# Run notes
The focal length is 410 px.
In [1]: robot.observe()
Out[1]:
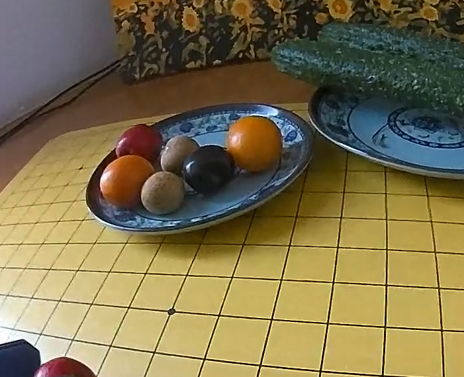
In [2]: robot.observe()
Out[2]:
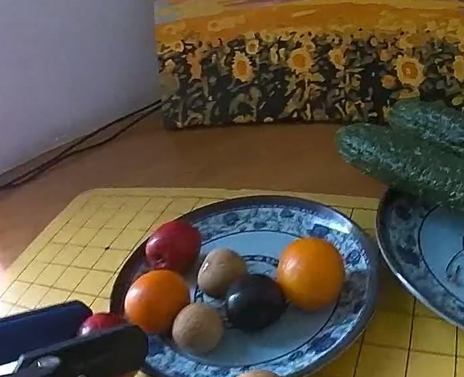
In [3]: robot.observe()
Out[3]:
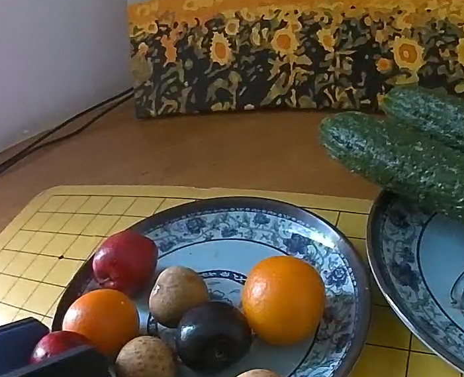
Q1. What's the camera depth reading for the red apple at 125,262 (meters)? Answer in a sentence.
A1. From where the picture was taken, the red apple at 125,262 is about 0.185 m away.

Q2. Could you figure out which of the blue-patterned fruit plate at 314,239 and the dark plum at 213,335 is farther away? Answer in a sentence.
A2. Of the blue-patterned fruit plate at 314,239 and the dark plum at 213,335, the camera is farther from the blue-patterned fruit plate.

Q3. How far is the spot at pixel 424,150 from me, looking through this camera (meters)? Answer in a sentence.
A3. Relative to the camera, the spot at pixel 424,150 sits at a depth of 0.180 m.

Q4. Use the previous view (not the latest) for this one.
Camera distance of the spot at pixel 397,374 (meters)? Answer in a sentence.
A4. The depth of the spot at pixel 397,374 is 0.157 m.

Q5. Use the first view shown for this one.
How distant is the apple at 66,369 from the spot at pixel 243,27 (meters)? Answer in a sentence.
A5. The straight-line distance between the spot at pixel 243,27 and the apple at 66,369 is 0.422 m.

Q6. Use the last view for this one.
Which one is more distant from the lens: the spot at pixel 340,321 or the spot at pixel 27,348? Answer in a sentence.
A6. As for the spot at pixel 340,321 and the spot at pixel 27,348, the farther away is the spot at pixel 340,321.

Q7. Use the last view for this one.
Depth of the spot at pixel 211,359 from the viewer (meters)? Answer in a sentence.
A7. Judging by eye, the spot at pixel 211,359 is 0.142 m from the camera.

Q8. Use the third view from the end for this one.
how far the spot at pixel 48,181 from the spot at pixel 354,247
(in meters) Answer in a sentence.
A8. The spot at pixel 48,181 and the spot at pixel 354,247 sit about 0.261 m from each other.

